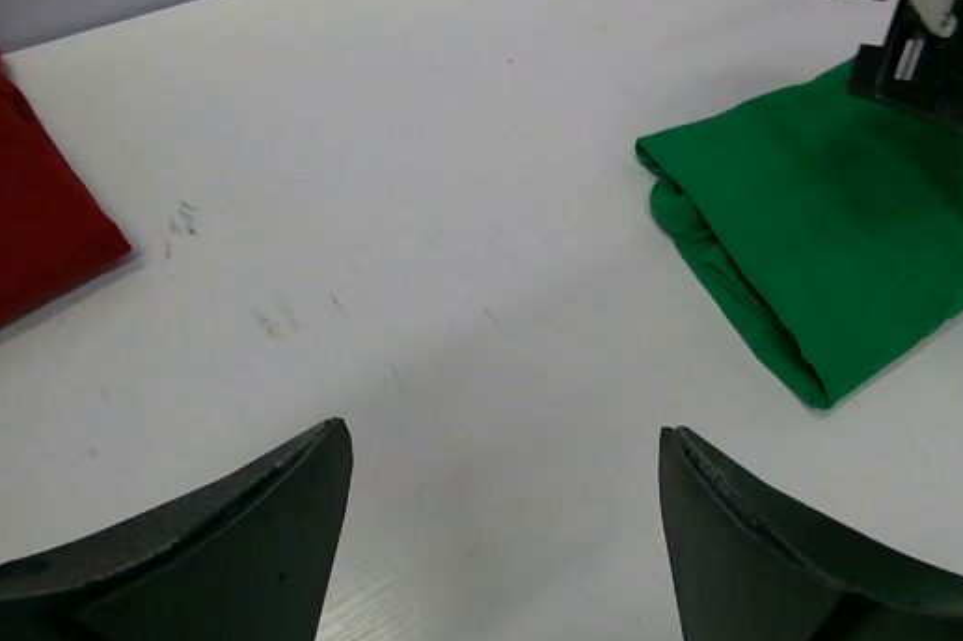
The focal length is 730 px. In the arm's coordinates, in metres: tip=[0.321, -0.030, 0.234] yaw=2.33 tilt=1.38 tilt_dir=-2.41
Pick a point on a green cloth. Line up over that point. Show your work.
Green cloth: pixel (840, 222)
Spot straight below the gripper: (468, 612)
Gap right in the picture: about 0.220 m
Gap up in the picture: about 0.233 m
Picture right, in the arm's axes = (cos(yaw), sin(yaw)) = (cos(2.33), sin(2.33)) = (-0.688, 0.725)
Picture up, in the arm's axes = (-sin(yaw), cos(yaw)) = (-0.725, -0.688)
Move = gap right * picture right + gap up * picture up = 0.220 * (-0.688, 0.725) + 0.233 * (-0.725, -0.688) = (-0.320, -0.001) m
Target = tip + move = (0.321, -0.030) + (-0.320, -0.001) = (0.001, -0.031) m
Length of the move = sqrt((-0.320)^2 + (-0.001)^2) = 0.320 m
Lined up before moving (within 0.02 m)? 0.320 >= 0.02, so no
